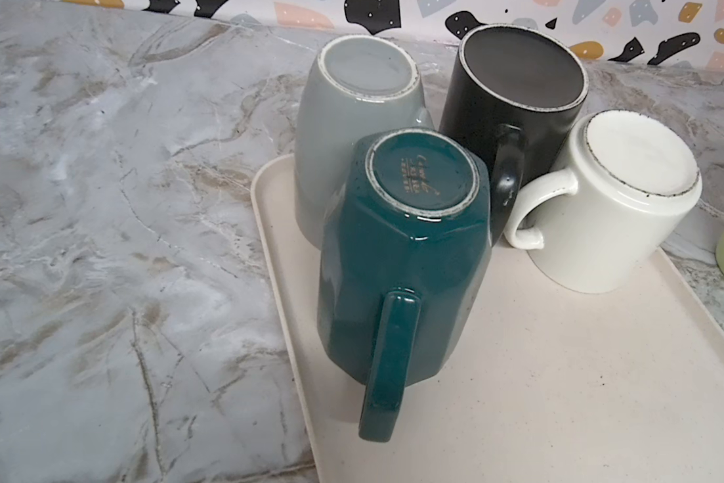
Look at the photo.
Taking the black mug at [517, 81] as reference, the dark teal mug at [407, 213] appears on the left side in the photo.
The way the black mug at [517, 81] must go, vertically in the frame, to land at the dark teal mug at [407, 213] is down.
toward the dark teal mug at [407, 213], the camera-relative depth direction for the black mug at [517, 81]: closer
